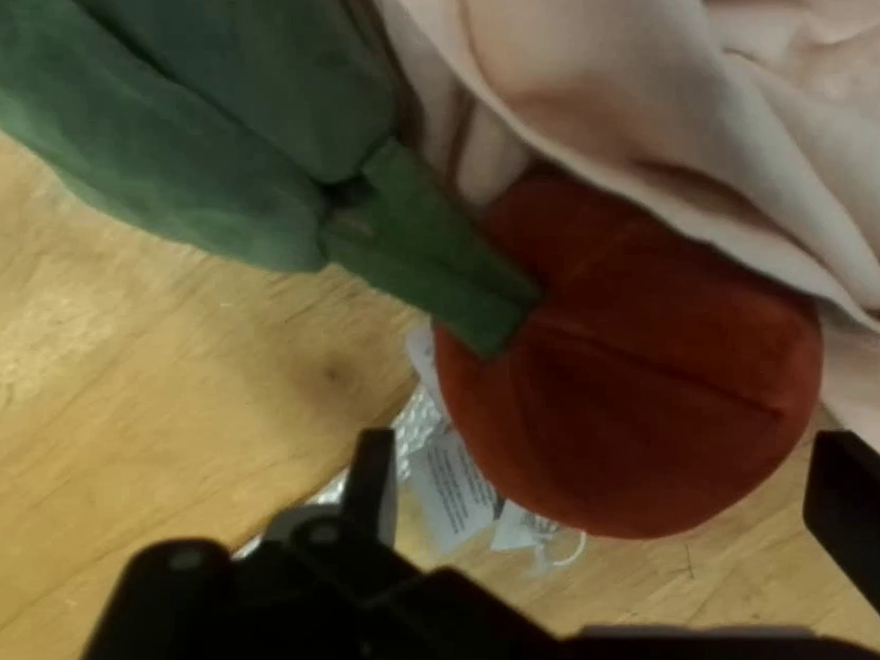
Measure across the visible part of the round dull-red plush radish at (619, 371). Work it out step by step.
True size ≈ 6.0 cm
Edges: (542, 516), (689, 240)
Size in pixels = √((689 - 542)² + (516 - 240)²) = 313 px
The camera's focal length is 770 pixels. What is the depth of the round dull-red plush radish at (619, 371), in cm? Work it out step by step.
Depth = focal length · true size / size in pixels = 770 · 6.0 / 313 = 14.8 cm
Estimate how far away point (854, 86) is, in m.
0.171
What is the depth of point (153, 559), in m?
0.105
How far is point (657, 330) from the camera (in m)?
0.139
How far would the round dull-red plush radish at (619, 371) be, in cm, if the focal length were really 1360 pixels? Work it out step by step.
Depth = focal length · true size / size in pixels = 1360 · 6.0 / 313 = 26.1 cm
